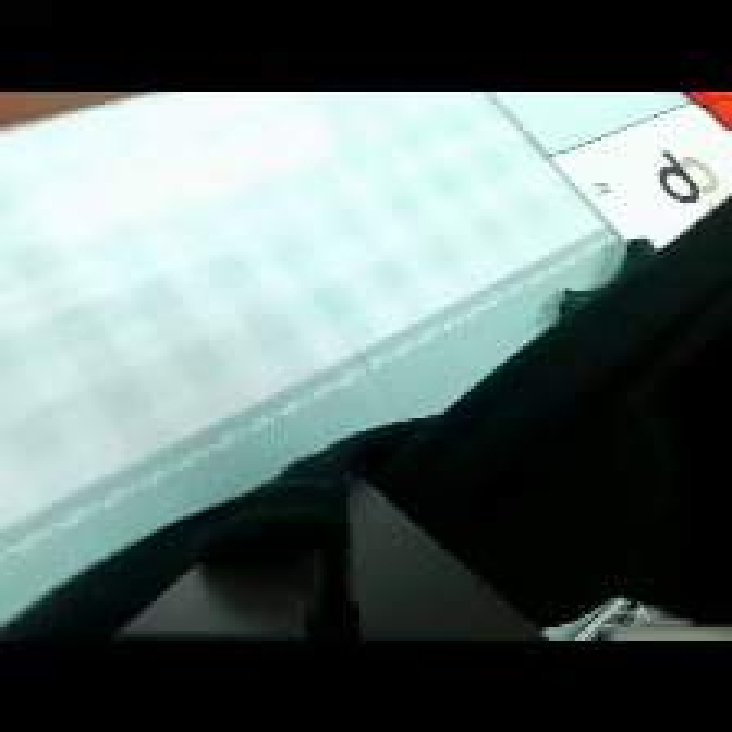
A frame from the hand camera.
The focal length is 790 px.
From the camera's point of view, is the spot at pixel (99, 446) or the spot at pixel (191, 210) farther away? The more distant is the spot at pixel (191, 210).
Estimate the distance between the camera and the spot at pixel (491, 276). Roughly 82.0cm.
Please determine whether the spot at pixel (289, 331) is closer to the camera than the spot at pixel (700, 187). Yes
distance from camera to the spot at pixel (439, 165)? Around 87.7cm.
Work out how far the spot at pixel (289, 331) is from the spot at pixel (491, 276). Best guess: 23.4cm.
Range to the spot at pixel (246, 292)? The spot at pixel (246, 292) sits about 73.6cm away.
